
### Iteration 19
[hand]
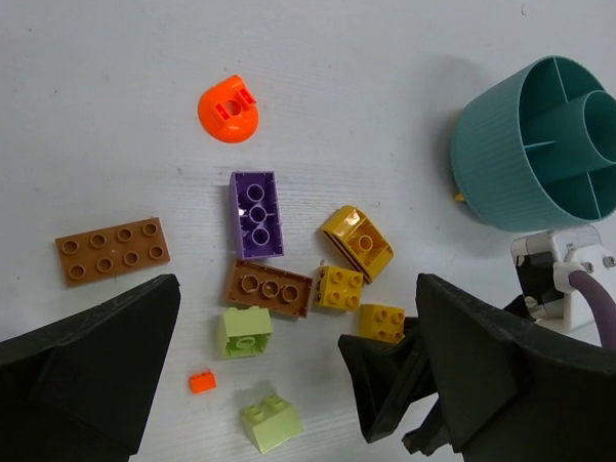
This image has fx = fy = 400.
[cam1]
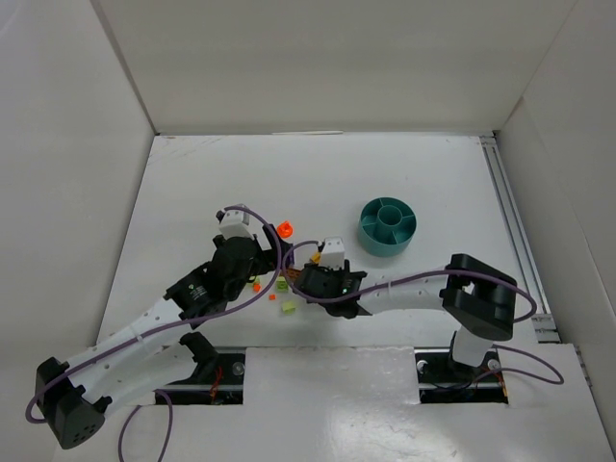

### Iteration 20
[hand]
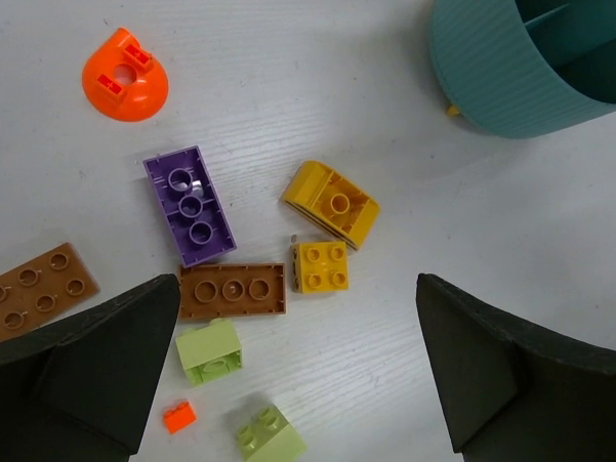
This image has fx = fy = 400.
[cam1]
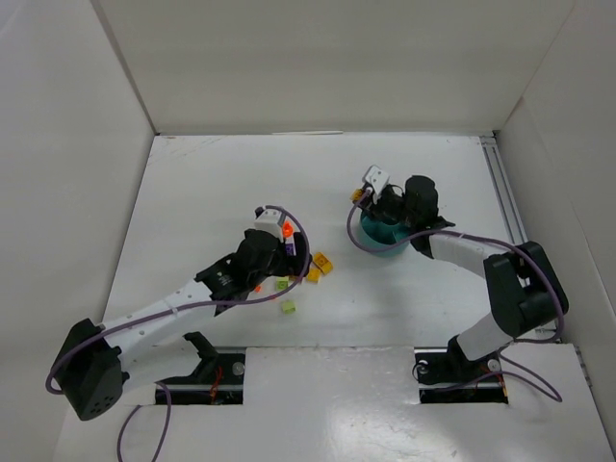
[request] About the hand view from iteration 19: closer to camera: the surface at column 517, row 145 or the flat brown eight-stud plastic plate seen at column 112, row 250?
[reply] Between the surface at column 517, row 145 and the flat brown eight-stud plastic plate seen at column 112, row 250, the lens is nearest to the flat brown eight-stud plastic plate seen at column 112, row 250.
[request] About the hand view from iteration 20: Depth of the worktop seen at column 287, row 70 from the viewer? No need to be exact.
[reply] The z-distance from the camera to the worktop seen at column 287, row 70 is 278 mm.
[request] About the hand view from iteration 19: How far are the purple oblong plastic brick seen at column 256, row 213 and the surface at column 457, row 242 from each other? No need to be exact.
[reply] The distance of the purple oblong plastic brick seen at column 256, row 213 from the surface at column 457, row 242 is about 210 mm.
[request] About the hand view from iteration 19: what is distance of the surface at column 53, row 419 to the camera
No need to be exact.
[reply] From the lens, the surface at column 53, row 419 is about 79 mm away.
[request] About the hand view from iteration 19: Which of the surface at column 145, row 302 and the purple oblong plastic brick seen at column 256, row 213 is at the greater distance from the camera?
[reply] Between the surface at column 145, row 302 and the purple oblong plastic brick seen at column 256, row 213, the one lying at greater depth is the purple oblong plastic brick seen at column 256, row 213.
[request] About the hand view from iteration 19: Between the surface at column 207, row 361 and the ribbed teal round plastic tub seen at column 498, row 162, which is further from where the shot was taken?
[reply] Between the ribbed teal round plastic tub seen at column 498, row 162 and the surface at column 207, row 361, the more distant from the lens is the ribbed teal round plastic tub seen at column 498, row 162.
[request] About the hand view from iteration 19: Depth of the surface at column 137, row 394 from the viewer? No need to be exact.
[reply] In camera coordinates, the surface at column 137, row 394 has a depth of 116 mm.
